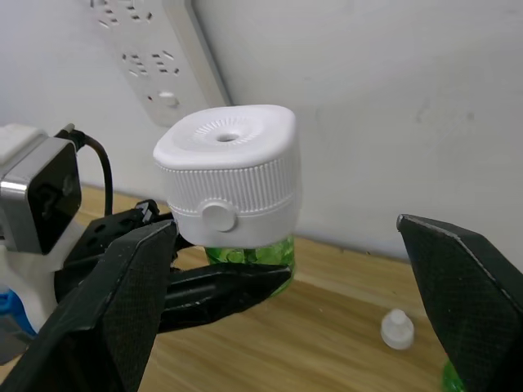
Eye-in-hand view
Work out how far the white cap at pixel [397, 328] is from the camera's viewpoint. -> That's 10.6 in.
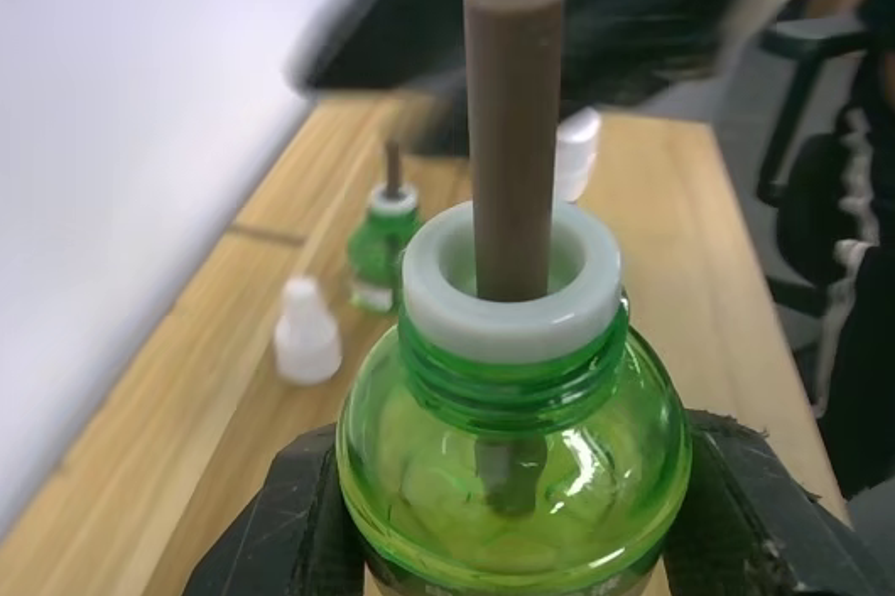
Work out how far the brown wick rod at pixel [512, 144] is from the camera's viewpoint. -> That's 2.3 in.
